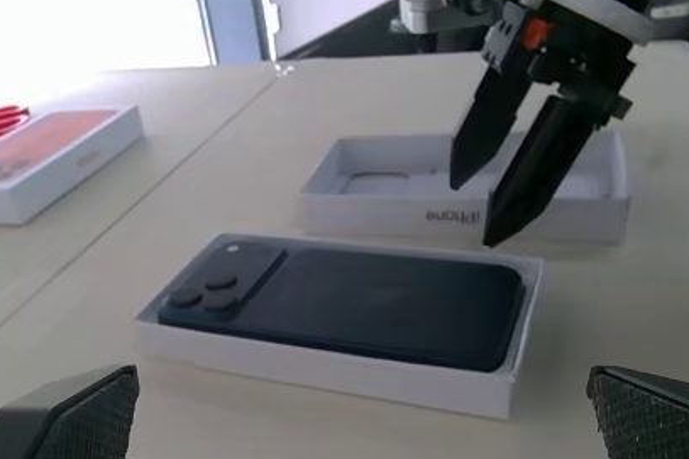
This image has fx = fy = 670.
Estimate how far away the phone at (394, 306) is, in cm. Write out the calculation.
Real size ≈ 15.7 cm
Opposite edges: (182, 281), (516, 321)
Size in the image = √((516 - 182)² + (321 - 281)²) = 336 px
Distance from the camera = focal length · real size / size in the image = 670 · 15.7 / 336 = 31.3 cm
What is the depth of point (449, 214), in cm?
36.3
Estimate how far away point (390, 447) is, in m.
0.25
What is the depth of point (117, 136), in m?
0.55
